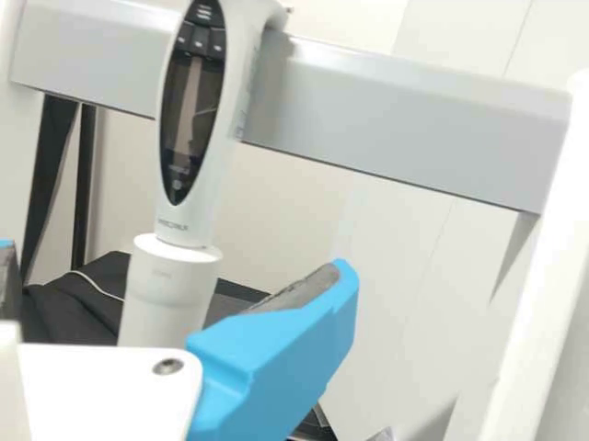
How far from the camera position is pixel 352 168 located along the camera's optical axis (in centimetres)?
17.6

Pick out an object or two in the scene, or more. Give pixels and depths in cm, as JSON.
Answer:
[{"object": "pipette", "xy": [190, 120], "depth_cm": 15.4}]

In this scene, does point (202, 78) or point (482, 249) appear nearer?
point (202, 78)

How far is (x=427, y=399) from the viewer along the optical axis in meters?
0.307

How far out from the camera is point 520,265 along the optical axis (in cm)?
16.9

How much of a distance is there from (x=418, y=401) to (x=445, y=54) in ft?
0.913

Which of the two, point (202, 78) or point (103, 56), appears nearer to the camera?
point (202, 78)

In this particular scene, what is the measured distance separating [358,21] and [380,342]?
758mm

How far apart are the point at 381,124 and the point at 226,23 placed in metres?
0.073

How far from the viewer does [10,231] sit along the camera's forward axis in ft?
0.707

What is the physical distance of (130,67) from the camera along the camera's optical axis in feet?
0.612

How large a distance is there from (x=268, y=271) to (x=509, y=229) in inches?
33.60

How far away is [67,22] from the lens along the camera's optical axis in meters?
0.190

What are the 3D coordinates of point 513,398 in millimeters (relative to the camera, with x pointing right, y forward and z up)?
(85, 161, -71)

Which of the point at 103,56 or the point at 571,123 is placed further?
the point at 103,56

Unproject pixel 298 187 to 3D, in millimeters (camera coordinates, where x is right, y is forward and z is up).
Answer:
(1, 1002, 81)

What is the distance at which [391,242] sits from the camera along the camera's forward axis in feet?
1.194

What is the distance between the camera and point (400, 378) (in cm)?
33.0
